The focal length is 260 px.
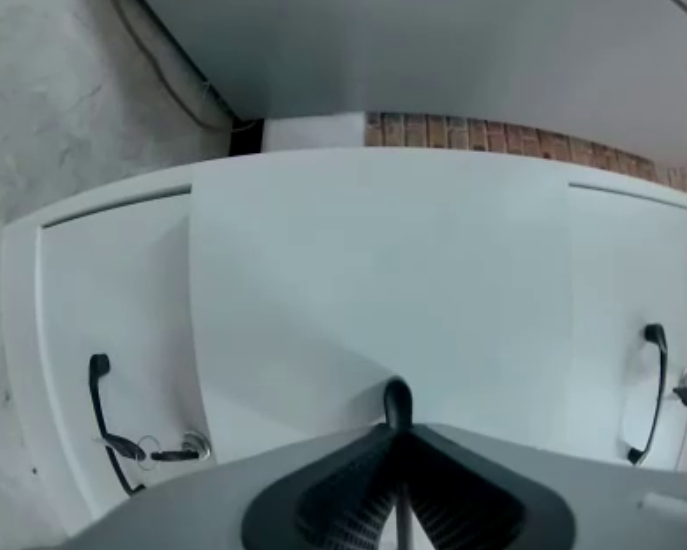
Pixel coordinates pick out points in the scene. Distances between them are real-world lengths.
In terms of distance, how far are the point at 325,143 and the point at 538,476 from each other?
2.310ft

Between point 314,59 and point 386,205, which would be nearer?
point 386,205

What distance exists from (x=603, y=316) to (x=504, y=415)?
0.319ft

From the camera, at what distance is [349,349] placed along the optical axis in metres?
0.123

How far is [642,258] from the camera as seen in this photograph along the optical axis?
0.117 metres

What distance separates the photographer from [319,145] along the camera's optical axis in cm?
63.6

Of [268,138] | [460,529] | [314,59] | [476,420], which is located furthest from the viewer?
[268,138]

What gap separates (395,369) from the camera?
0.392 ft

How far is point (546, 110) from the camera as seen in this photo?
47.2 centimetres

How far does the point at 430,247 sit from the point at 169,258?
0.417 ft

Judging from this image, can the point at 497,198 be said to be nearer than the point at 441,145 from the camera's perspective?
Yes

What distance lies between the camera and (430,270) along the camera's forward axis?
4.68 inches

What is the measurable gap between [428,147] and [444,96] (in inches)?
5.72

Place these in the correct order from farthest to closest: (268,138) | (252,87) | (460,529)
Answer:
1. (268,138)
2. (252,87)
3. (460,529)

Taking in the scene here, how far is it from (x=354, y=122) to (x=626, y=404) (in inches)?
28.62

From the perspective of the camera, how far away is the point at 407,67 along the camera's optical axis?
0.439 m

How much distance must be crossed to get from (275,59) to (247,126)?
0.232m

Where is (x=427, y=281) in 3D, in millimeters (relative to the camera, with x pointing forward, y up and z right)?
(119, -3, 38)

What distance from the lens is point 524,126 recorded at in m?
0.562

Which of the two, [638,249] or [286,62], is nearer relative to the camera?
[638,249]

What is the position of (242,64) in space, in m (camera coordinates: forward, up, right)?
(0.435, 0.391, -0.203)

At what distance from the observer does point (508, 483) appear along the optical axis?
0.050 meters

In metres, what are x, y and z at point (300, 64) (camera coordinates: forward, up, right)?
(0.446, 0.395, -0.095)
